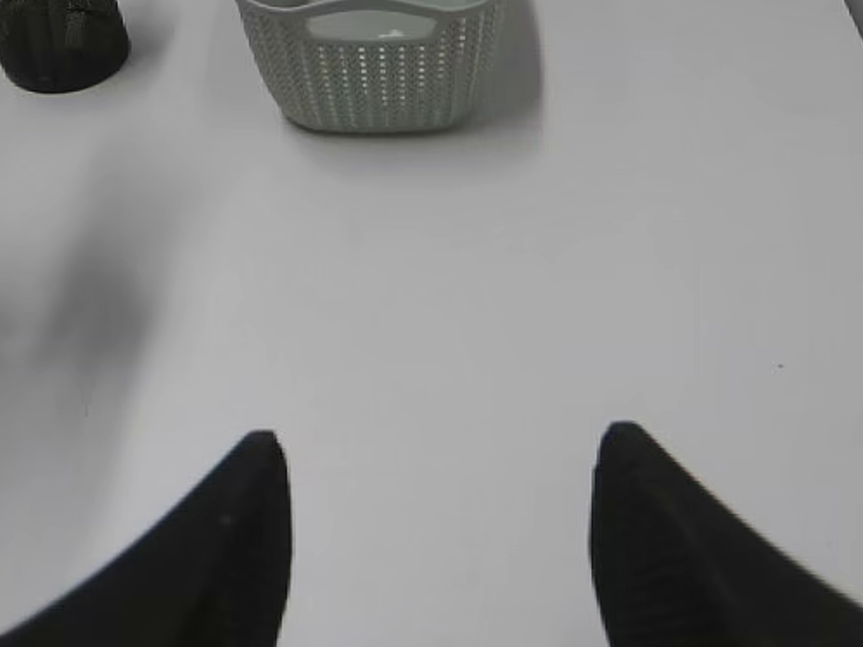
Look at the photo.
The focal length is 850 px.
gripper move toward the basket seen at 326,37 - left by 5.4 cm / up by 2.4 cm / forward by 35.0 cm
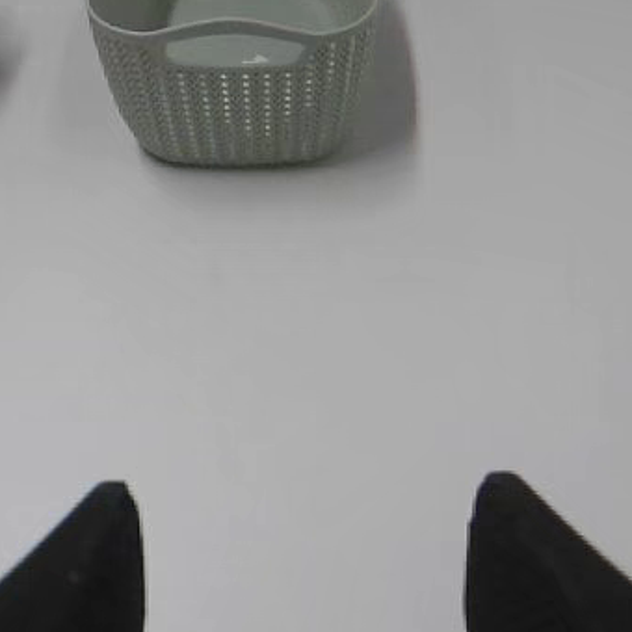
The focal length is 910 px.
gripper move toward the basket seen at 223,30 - left by 3.5 cm / up by 3.5 cm / forward by 36.5 cm
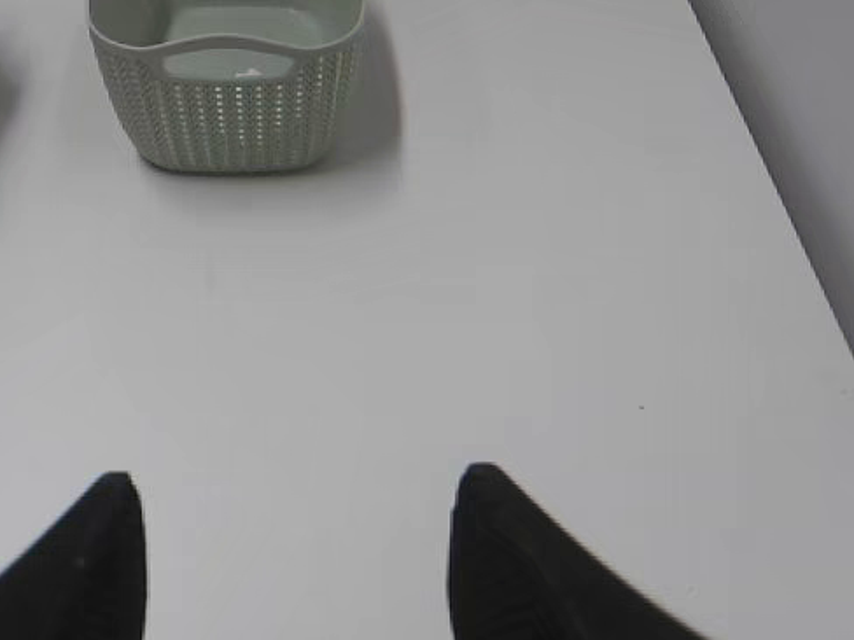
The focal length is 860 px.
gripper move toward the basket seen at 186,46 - left by 5.1 cm / up by 3.7 cm / forward by 35.4 cm
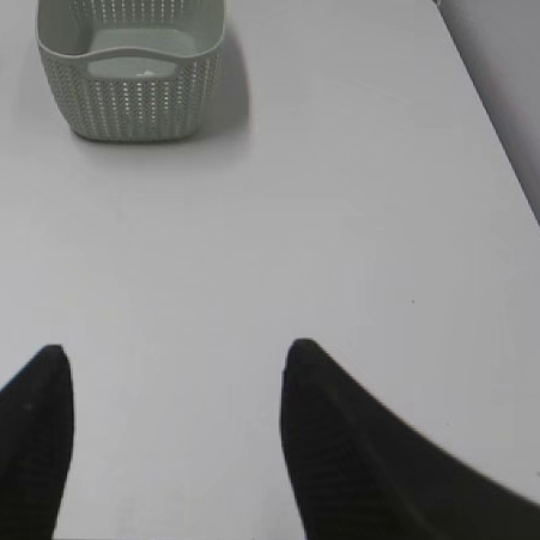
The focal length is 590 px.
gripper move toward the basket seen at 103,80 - left by 5.0 cm / up by 1.8 cm / forward by 35.1 cm
